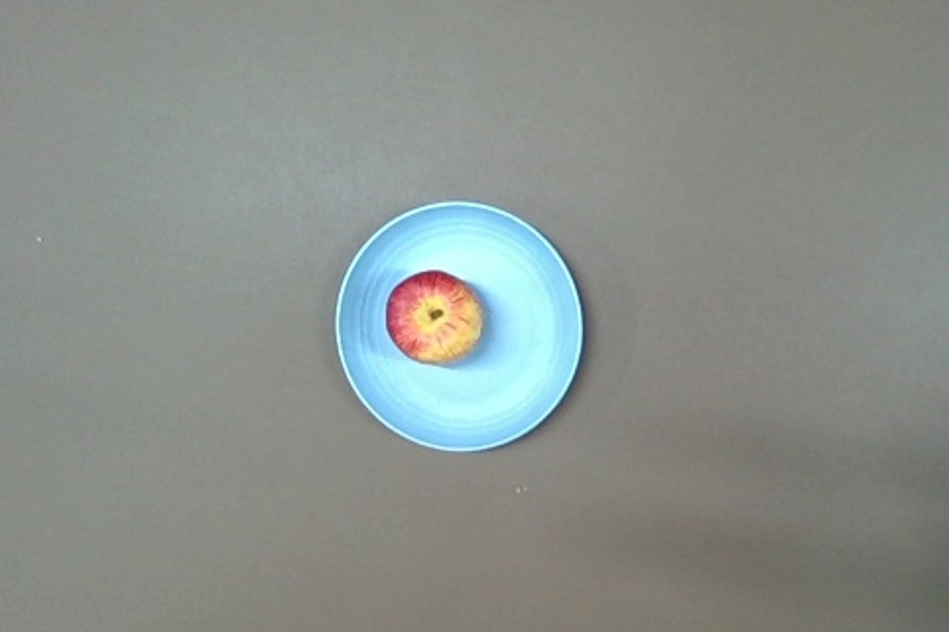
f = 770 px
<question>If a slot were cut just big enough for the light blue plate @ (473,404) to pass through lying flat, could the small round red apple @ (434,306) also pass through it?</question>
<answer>yes</answer>
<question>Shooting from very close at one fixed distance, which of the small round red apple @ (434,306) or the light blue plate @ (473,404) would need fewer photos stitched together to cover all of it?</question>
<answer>the small round red apple</answer>
